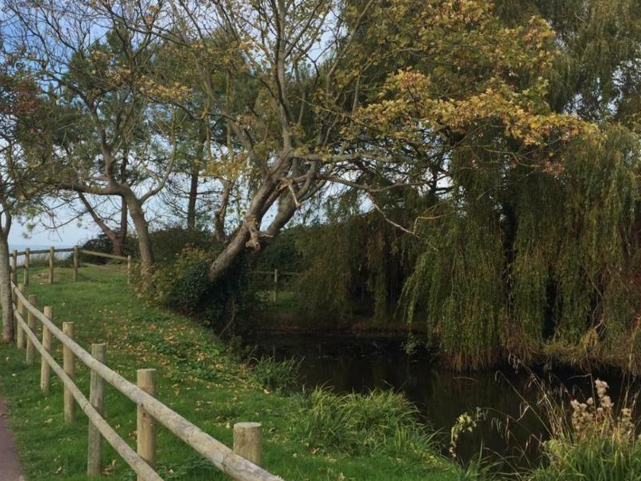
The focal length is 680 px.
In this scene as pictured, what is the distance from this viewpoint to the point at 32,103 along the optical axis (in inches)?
444

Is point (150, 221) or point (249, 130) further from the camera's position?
point (150, 221)

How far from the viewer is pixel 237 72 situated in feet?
55.6

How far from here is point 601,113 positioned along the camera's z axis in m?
16.7

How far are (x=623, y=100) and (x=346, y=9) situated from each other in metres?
7.13

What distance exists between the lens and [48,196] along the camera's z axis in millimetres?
21756

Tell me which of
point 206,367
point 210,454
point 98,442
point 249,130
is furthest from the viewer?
point 249,130

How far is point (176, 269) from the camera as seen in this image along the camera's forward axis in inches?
745

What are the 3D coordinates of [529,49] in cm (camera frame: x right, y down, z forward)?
(434, -397, 1448)

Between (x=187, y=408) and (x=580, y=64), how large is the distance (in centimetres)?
1269

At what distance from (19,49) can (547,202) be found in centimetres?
1388

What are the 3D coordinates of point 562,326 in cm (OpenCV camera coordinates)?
(528, 187, 1535)

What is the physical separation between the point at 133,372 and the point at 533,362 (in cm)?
959

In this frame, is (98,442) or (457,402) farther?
(457,402)

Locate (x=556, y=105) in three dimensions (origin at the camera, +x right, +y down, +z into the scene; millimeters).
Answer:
(5521, -3174, 16381)

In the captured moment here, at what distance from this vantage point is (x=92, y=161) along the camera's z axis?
21.0 m

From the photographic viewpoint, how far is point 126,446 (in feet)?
15.5

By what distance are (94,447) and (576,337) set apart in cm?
1188

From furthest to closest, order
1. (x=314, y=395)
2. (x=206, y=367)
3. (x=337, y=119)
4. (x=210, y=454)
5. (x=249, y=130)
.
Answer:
(x=249, y=130), (x=337, y=119), (x=206, y=367), (x=314, y=395), (x=210, y=454)

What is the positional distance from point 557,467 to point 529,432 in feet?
16.0

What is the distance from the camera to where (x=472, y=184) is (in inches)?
627

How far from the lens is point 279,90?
14787mm

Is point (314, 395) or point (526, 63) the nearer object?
point (314, 395)
